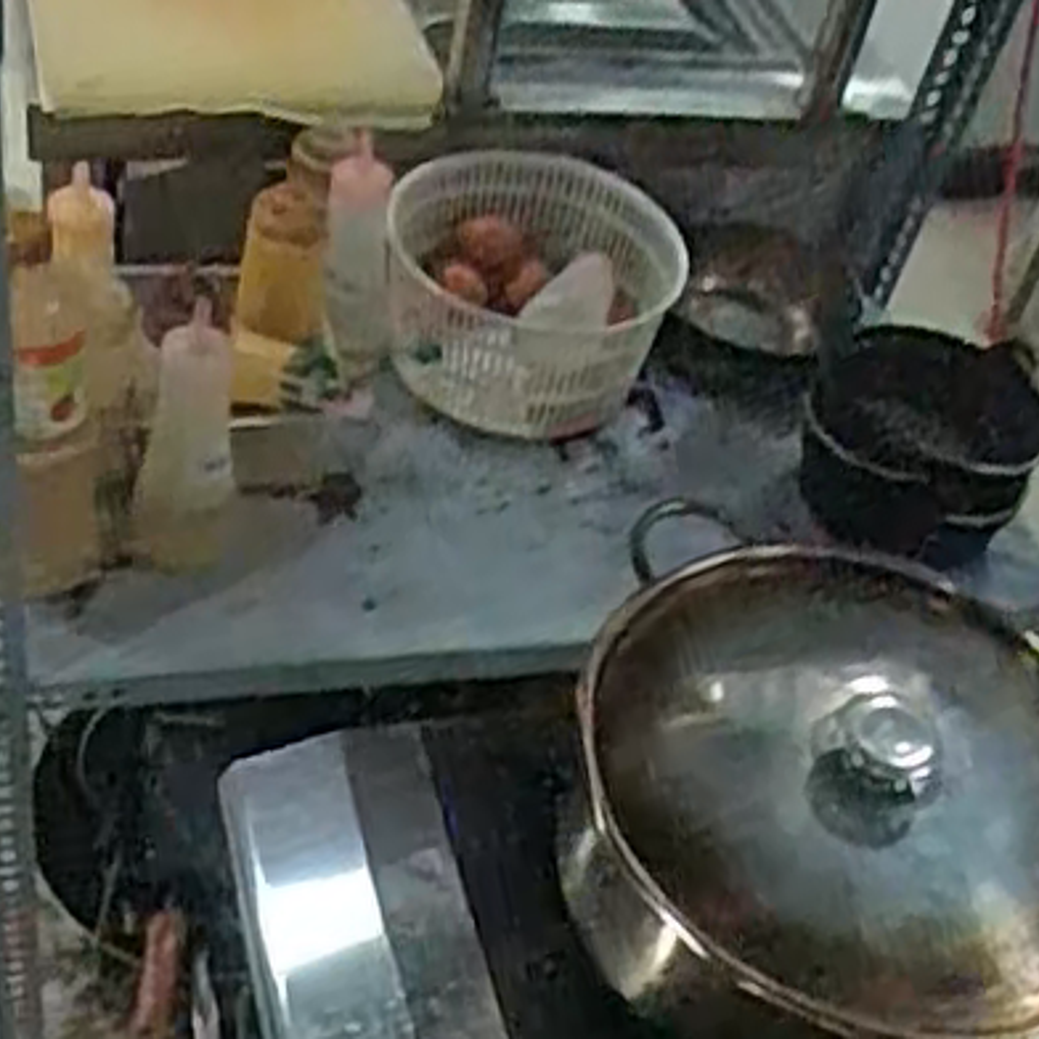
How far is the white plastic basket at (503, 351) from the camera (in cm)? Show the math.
Endpoints: (387, 264), (690, 264)
Physical size ≈ 22.7 cm
Apparent size = 690 − 387 = 303 px
Focal length ≈ 1630 px
Depth = focal length × physical size ÷ apparent size = 1630 × 22.7 ÷ 303 = 122.1 cm
